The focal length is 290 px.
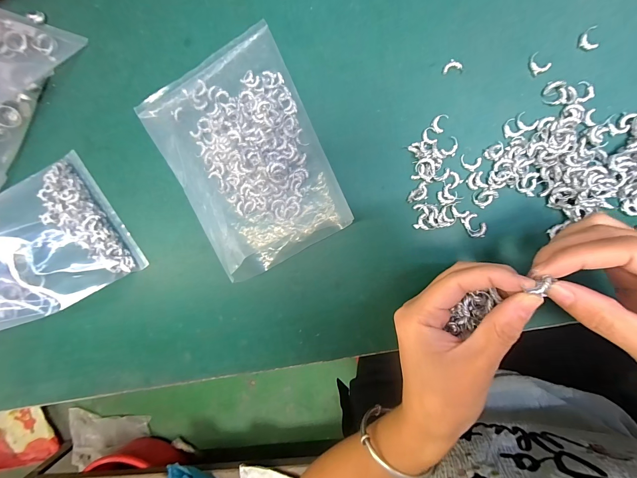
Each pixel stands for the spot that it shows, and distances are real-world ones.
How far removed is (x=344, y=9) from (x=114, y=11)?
0.23m

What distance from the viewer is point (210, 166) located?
271 millimetres

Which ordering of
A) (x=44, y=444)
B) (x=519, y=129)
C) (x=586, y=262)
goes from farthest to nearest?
1. (x=44, y=444)
2. (x=519, y=129)
3. (x=586, y=262)

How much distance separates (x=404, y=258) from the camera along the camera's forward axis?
25.0 cm

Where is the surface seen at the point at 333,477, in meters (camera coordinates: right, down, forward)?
(0.013, 0.210, 0.253)

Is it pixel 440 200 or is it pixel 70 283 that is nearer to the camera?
pixel 440 200

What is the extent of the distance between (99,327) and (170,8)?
33.5 cm

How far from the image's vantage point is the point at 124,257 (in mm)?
292

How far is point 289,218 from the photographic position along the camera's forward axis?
265mm

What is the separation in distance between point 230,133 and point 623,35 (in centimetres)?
31.1

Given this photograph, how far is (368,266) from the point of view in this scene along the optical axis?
255 millimetres

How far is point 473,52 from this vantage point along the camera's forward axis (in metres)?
0.23

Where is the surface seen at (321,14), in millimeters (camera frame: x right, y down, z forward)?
(3, -196, 251)

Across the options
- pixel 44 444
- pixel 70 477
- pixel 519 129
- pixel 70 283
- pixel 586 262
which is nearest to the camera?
pixel 586 262

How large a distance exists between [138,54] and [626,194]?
1.435 ft

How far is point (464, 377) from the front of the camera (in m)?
0.17

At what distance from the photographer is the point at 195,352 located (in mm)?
293

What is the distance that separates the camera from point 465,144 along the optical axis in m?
0.24

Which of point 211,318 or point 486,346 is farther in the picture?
point 211,318

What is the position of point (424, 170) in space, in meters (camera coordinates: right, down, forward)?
(0.089, -0.057, 0.239)

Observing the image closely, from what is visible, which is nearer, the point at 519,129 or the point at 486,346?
the point at 486,346

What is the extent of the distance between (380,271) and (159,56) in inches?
11.60

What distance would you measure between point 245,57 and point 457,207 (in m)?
0.23
